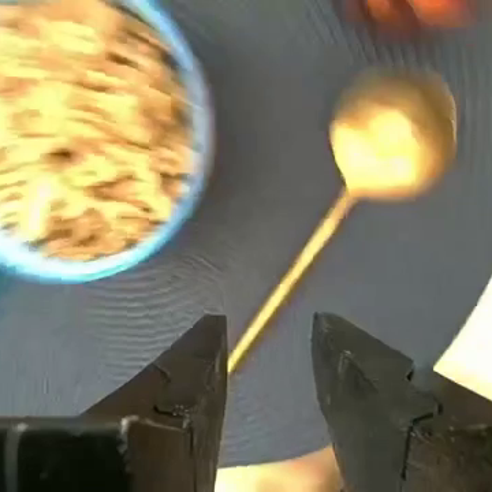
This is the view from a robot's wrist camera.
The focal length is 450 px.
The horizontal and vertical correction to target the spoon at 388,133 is 5.7 cm to the right and 3.5 cm up.
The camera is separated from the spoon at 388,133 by 19.2 cm.
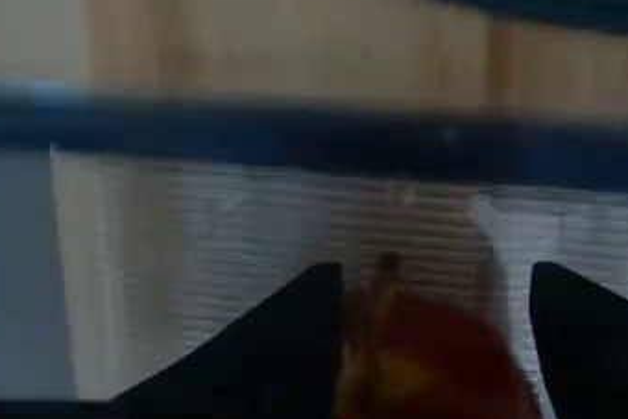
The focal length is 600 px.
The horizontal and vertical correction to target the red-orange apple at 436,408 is 0.2 cm to the left and 2.4 cm down.
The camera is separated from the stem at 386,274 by 15.3 cm.
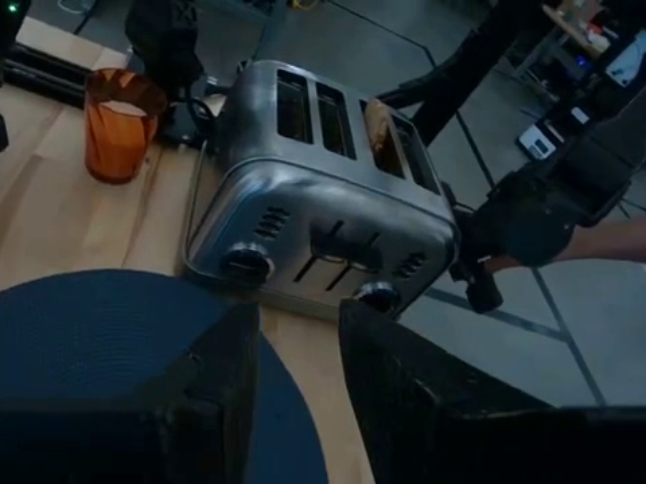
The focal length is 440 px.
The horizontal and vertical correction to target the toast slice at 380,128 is 11.5 cm to the right and 1.4 cm up.
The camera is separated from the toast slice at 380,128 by 48.0 cm.
